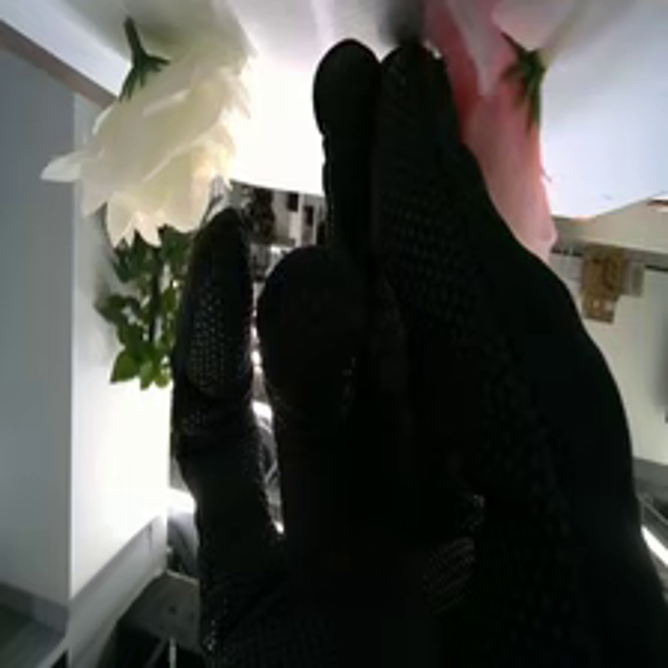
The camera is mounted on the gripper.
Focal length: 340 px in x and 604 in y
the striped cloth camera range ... striped cloth not visible
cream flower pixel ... (168, 126)
